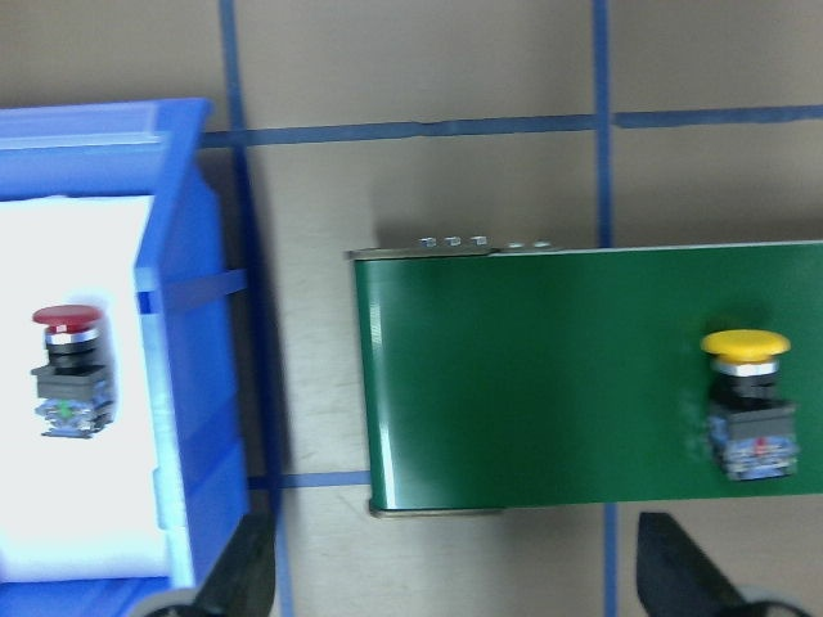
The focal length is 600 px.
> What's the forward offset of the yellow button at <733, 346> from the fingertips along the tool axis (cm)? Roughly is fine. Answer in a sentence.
Measured along the approach axis, the fingertips are short of the yellow button at <733, 346> by 18 centimeters.
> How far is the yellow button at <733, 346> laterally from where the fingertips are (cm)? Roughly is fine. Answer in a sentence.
The TCP must translate sideways to align with the yellow button at <733, 346>, by 16 centimeters right.
